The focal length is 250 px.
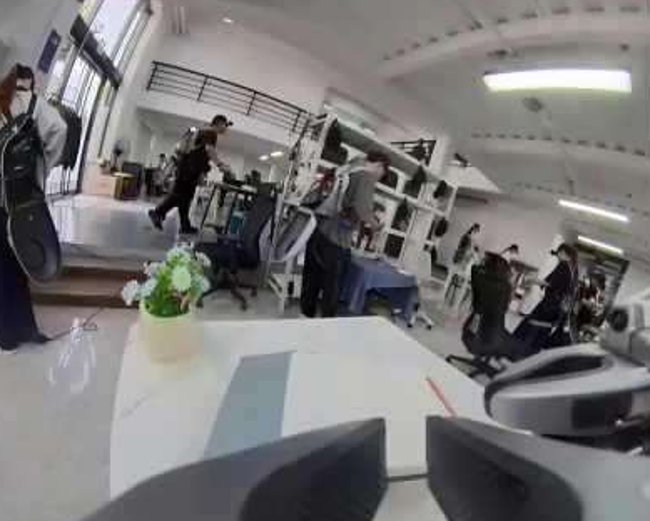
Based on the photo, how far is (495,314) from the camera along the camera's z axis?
5.011 feet

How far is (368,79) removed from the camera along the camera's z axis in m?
2.846

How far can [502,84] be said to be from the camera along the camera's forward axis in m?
1.627

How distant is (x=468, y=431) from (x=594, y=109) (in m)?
3.326

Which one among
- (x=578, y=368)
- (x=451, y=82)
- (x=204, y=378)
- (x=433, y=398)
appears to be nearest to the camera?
(x=578, y=368)

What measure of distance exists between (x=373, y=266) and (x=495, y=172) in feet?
12.370

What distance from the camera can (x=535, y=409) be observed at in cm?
9.0

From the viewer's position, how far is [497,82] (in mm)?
1650

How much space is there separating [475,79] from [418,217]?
6.830 feet

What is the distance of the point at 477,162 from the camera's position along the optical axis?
390.9 cm

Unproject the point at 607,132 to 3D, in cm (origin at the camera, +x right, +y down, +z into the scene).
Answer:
(291.9, -162.1, 157.3)

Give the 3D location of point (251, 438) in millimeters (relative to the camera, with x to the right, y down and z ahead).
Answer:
(-83, 172, 220)

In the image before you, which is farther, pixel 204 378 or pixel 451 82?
pixel 451 82

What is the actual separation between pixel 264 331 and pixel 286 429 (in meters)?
0.371

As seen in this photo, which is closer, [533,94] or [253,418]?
[253,418]

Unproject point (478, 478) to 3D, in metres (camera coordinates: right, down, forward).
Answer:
(0.046, 0.071, 0.053)

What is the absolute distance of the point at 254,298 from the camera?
2547 mm

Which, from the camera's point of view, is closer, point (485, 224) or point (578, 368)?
point (578, 368)

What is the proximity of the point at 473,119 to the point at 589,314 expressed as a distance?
10.449ft

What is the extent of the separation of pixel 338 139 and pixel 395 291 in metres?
1.565

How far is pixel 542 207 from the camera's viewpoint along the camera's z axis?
406.8 cm

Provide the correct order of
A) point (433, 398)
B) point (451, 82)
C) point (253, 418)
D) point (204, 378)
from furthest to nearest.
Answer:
1. point (451, 82)
2. point (204, 378)
3. point (433, 398)
4. point (253, 418)

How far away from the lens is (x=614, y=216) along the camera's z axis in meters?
2.398
